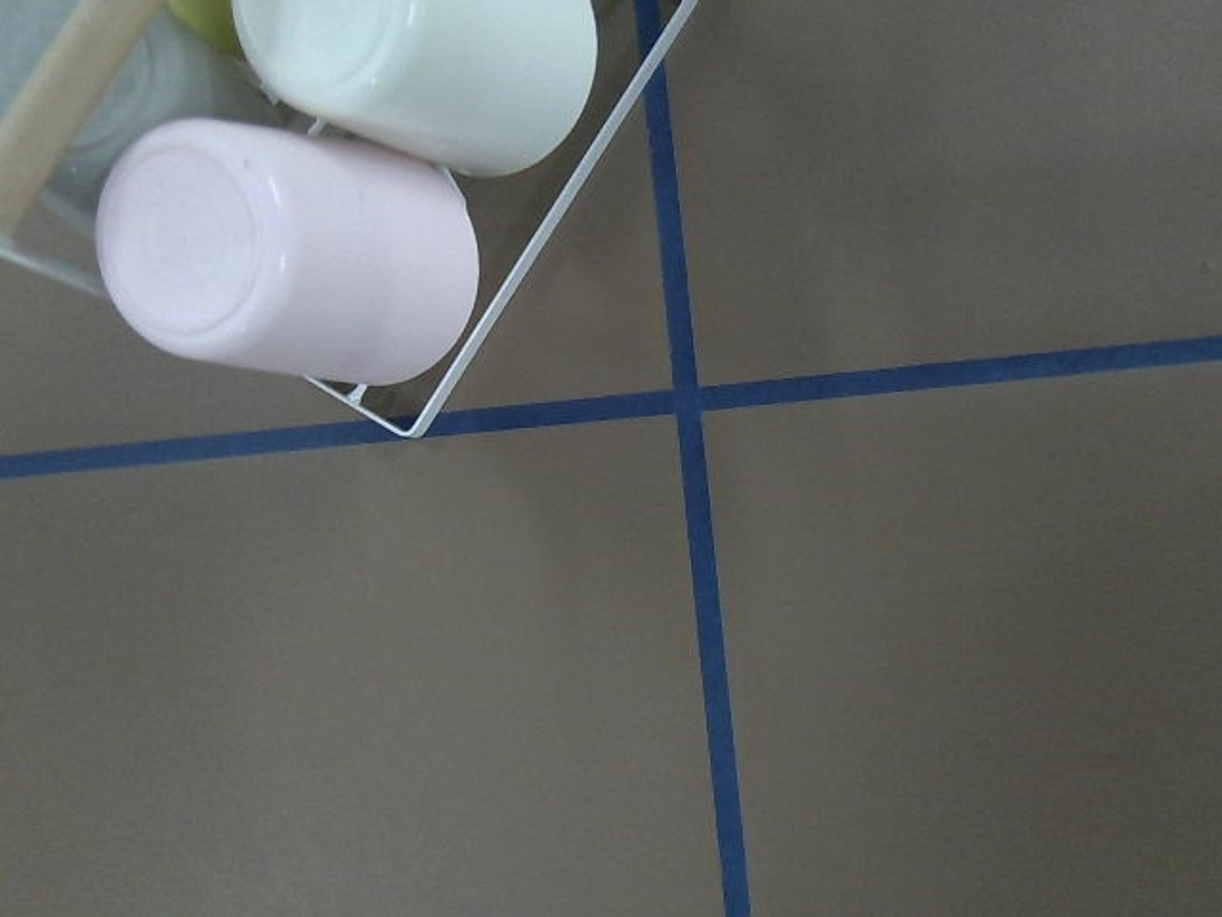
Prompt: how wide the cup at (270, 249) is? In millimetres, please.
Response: 59

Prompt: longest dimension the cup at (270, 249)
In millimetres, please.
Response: 102

